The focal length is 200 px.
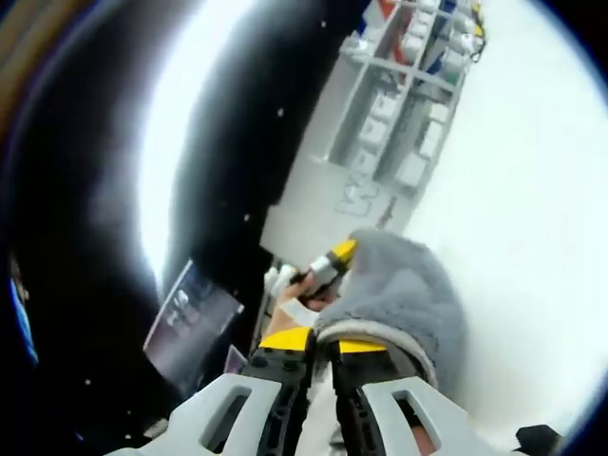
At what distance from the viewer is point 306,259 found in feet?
12.725

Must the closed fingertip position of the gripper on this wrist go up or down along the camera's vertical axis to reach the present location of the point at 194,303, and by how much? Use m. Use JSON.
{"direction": "down", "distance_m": 0.238}

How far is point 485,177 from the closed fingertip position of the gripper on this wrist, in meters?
0.310

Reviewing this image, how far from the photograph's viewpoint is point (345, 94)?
2811mm

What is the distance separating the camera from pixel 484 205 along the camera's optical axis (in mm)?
206

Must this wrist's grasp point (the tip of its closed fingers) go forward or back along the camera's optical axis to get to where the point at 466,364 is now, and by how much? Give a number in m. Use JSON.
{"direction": "back", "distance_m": 0.026}

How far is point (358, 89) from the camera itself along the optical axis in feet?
6.805

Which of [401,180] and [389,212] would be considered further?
[389,212]

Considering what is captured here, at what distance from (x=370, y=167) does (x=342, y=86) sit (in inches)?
68.67

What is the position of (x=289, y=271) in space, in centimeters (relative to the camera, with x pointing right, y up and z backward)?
(-5.3, -6.7, -39.1)

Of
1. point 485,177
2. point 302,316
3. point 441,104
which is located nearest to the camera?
point 485,177

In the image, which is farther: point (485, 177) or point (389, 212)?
point (389, 212)

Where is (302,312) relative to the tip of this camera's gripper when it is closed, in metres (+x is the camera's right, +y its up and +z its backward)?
(-0.035, -0.076, -0.209)

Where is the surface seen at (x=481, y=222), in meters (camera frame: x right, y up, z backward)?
(0.216, 0.019, -0.200)

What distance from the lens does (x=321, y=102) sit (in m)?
2.988

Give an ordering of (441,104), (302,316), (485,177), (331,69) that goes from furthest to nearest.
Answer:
(331,69)
(441,104)
(302,316)
(485,177)

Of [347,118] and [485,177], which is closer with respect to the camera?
[485,177]

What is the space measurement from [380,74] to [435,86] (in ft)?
2.940

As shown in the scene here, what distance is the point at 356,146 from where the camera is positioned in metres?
2.834

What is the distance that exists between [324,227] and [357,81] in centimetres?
246.7

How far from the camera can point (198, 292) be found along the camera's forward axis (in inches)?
29.87

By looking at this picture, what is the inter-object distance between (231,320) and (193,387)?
43.7 centimetres

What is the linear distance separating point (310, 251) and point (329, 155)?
1.908 m

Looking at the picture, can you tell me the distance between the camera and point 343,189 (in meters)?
3.296

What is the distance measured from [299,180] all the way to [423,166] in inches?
83.55

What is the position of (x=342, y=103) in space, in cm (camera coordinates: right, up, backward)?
(44.4, 228.5, -288.1)

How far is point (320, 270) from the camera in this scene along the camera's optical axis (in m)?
0.353
